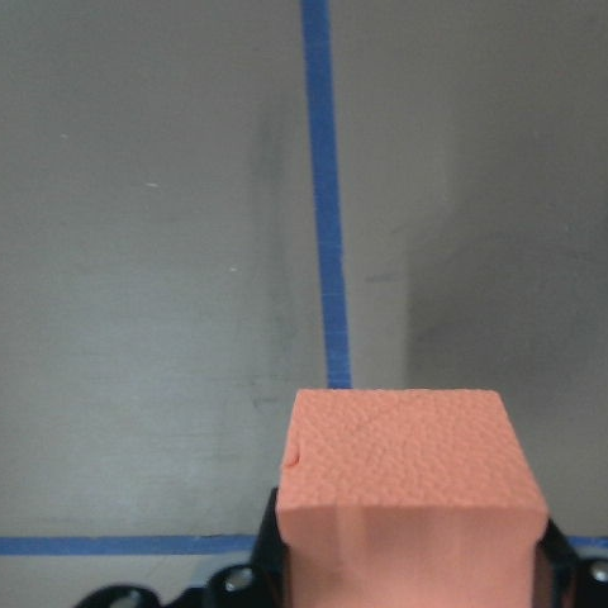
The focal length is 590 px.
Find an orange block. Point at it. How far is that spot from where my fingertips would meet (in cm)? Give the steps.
Where the fingertips would meet: pixel (399, 517), depth ≈ 16.0 cm
Orange block: pixel (411, 503), depth ≈ 11.9 cm
Forward = object depth - fingertip depth = 11.9 - 16.0 = -4.1 cm
Right of the fingertips ≈ -0.1 cm
Down from the fingertips ≈ -1.8 cm
Total distance = √(forward² + right² + down²) = √((-4.1)² + (-0.1)² + (-1.8)²) = 4.5 cm
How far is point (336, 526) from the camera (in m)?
0.12
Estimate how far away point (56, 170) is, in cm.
22.9
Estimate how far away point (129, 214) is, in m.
0.23
